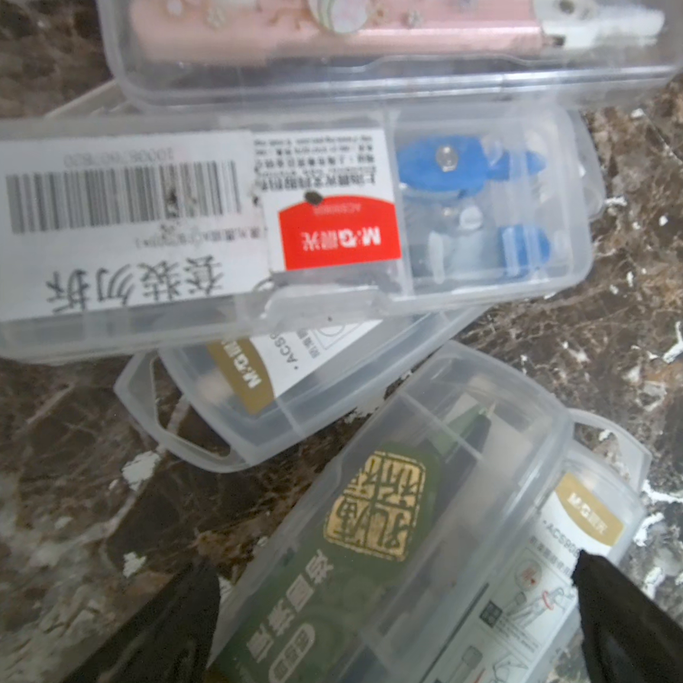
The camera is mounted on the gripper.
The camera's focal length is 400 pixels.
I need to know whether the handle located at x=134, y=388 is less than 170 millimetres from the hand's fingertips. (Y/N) Y.
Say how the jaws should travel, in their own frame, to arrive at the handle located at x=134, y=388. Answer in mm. It's 69 millimetres left, 33 millimetres up and 28 millimetres forward in the gripper's frame.
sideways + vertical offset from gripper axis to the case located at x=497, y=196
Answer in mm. To center the case located at x=497, y=196 on the tool axis, the gripper moves 23 millimetres right and 77 millimetres up.
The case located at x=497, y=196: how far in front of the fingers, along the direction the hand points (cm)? Looks like 3.6 centimetres.
